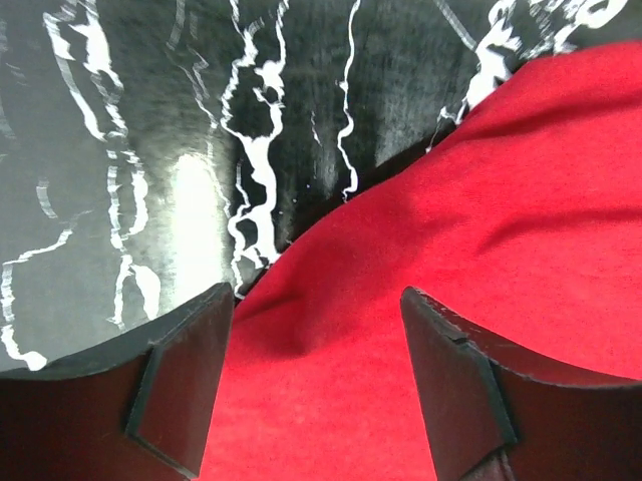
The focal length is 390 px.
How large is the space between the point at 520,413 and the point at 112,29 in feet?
0.566

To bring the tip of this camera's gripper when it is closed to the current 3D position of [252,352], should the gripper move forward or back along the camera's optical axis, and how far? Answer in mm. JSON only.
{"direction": "forward", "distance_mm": 32}

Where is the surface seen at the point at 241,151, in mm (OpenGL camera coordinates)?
(-34, 38, -161)

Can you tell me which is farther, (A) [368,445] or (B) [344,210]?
(A) [368,445]

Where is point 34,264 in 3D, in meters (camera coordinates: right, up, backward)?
(-0.127, -0.009, -0.171)

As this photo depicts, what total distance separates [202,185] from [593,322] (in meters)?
0.205

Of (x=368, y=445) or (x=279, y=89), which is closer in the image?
(x=279, y=89)

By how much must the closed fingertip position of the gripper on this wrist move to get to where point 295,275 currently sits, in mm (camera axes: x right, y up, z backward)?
(-10, 6, -25)

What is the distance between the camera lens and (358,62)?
6.01 inches

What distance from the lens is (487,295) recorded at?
0.190 m

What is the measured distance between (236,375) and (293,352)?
1.17 inches

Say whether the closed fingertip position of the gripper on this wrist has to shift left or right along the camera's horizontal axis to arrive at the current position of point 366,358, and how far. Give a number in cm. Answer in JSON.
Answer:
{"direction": "right", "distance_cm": 2.4}

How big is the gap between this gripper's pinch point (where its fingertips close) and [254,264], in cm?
4.3

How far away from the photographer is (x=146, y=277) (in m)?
0.177

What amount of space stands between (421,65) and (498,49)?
0.031 metres

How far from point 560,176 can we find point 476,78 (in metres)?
0.056

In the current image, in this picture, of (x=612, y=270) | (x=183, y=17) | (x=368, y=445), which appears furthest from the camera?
(x=368, y=445)

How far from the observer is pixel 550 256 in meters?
0.182

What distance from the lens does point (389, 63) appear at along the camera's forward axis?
0.153 meters

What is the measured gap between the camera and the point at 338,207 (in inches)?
6.69

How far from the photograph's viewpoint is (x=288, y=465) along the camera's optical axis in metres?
0.221

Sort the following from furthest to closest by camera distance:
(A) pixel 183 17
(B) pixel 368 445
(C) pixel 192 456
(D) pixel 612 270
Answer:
(B) pixel 368 445
(D) pixel 612 270
(A) pixel 183 17
(C) pixel 192 456

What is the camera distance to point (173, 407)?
0.296 ft

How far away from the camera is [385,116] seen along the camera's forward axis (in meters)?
0.160

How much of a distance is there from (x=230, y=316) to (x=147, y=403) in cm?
6.8

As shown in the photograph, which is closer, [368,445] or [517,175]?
[517,175]

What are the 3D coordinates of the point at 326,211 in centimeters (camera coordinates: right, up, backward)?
(0.2, 1.4, -17.3)
